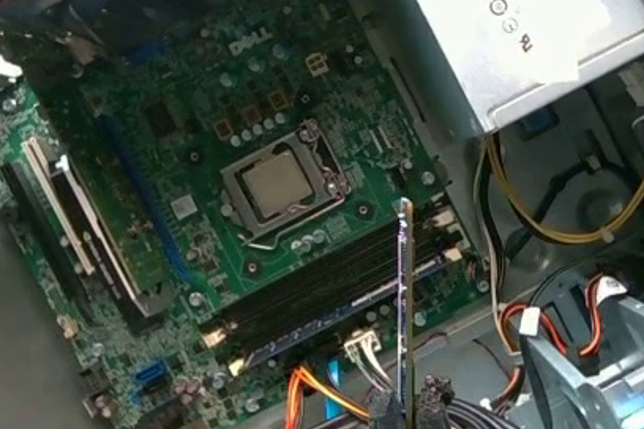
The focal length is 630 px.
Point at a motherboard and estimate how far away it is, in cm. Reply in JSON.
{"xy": [199, 186], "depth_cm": 37.4}
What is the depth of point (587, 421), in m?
0.277
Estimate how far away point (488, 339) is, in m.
0.390
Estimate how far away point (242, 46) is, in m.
0.374
